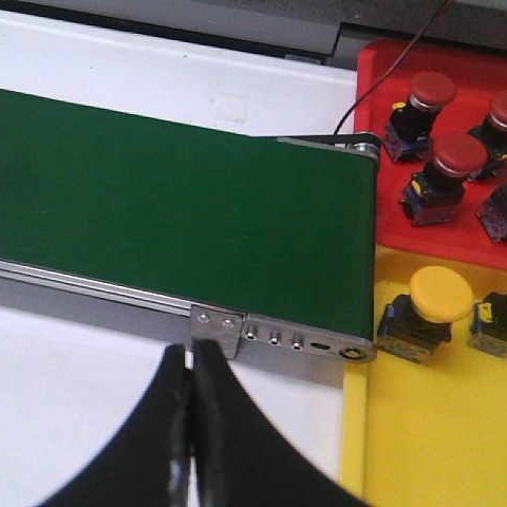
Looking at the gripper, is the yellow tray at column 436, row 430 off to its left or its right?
right
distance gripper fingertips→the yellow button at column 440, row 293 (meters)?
0.250
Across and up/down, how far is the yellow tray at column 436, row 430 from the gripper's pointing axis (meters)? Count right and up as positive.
[0.159, -0.167]
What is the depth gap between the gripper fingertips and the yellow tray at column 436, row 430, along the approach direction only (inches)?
7.2
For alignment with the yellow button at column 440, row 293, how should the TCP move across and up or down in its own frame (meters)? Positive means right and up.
[0.148, -0.069]
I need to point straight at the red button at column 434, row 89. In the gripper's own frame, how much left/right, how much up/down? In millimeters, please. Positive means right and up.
[192, 37]
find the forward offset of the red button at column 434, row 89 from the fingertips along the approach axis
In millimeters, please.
340
